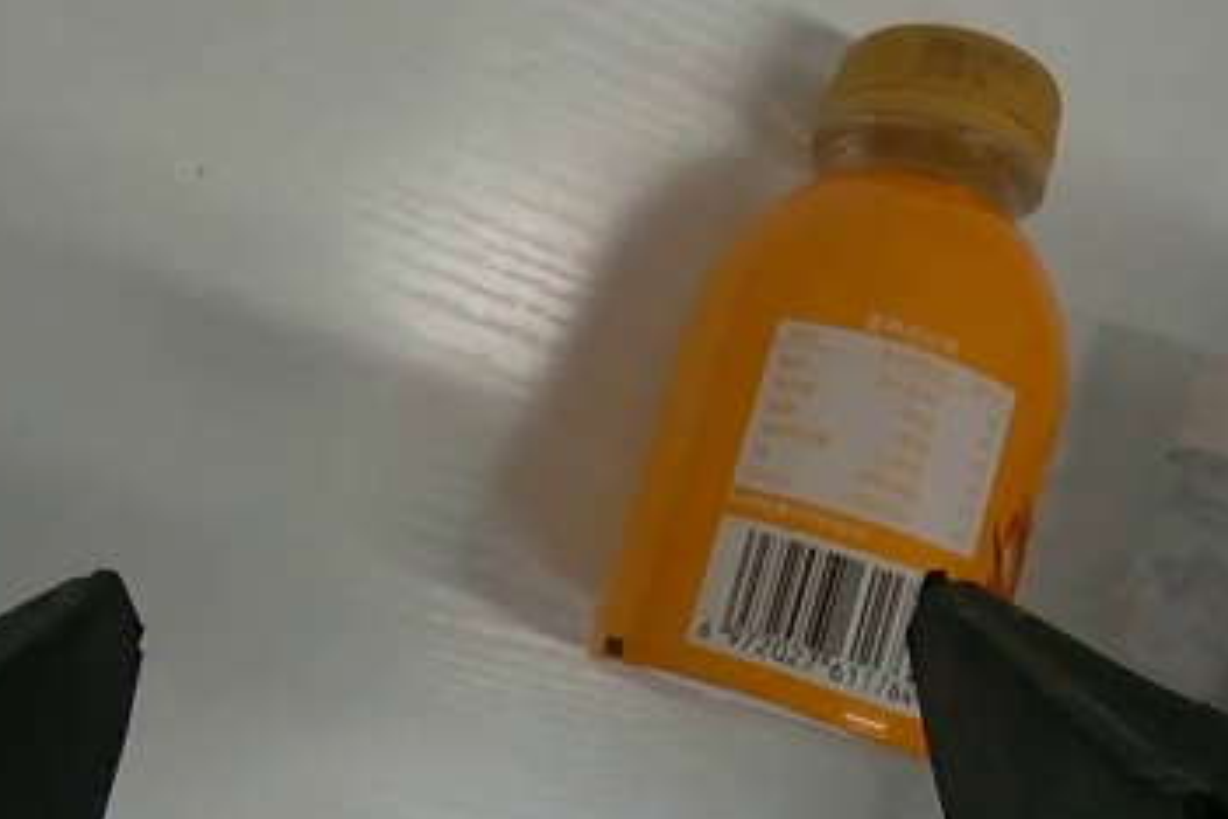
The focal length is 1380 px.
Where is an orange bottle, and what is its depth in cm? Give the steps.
Location: (865, 404)
Opposite edges: (696, 315), (1057, 429)
Size in the image = sqrt((1057 - 696)^2 + (429 - 315)^2) = 379 px
Physical size ≈ 5.9 cm
Distance = focal length * physical size / size in the image = 1380 * 5.9 / 379 = 21.5 cm
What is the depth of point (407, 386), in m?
0.24
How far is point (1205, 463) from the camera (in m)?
0.26
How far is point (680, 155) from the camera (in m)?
0.25
